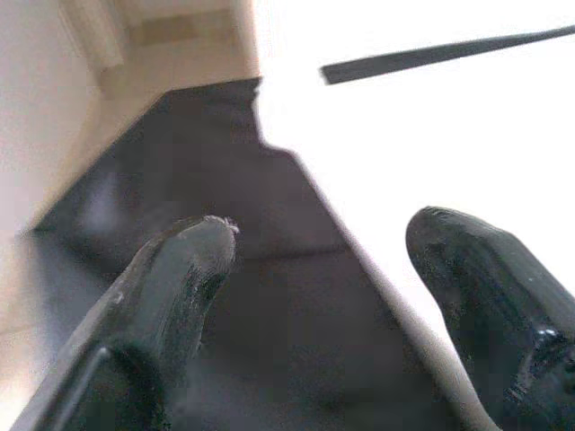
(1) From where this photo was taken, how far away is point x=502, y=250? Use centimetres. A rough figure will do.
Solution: 7cm
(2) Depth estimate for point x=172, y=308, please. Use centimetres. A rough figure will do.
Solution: 6cm
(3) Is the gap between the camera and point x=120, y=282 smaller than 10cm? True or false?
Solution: true
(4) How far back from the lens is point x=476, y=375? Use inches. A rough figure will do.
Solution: 3in
